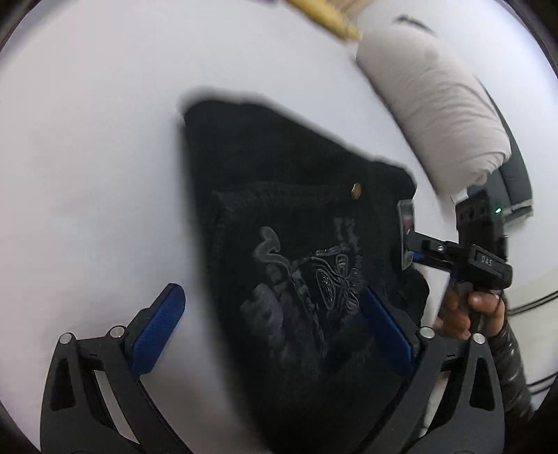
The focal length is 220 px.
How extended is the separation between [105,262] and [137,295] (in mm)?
43

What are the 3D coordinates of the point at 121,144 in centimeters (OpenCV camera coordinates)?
(-16.9, -9.3, 18.6)

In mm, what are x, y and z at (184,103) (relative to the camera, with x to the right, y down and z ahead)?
(-120, -169, 243)

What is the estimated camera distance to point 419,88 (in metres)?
0.425

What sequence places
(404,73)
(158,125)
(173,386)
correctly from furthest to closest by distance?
(404,73)
(158,125)
(173,386)

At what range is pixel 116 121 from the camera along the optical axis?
0.187 meters

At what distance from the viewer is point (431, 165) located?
52.4 centimetres

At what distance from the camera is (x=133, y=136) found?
19.5 centimetres

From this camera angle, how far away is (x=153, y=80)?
224 millimetres

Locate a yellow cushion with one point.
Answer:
(324, 13)

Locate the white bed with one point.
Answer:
(87, 156)

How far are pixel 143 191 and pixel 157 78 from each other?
186 mm

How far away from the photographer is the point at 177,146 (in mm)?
223

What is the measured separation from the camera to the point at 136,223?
180mm

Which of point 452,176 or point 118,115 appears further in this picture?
point 452,176

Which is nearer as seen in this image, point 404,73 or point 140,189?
point 140,189

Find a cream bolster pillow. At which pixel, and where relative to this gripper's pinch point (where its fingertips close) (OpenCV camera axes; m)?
(435,115), offset (0.456, -0.351, 0.296)

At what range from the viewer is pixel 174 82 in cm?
24.2

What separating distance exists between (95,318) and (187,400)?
114 mm

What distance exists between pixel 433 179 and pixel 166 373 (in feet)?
2.570
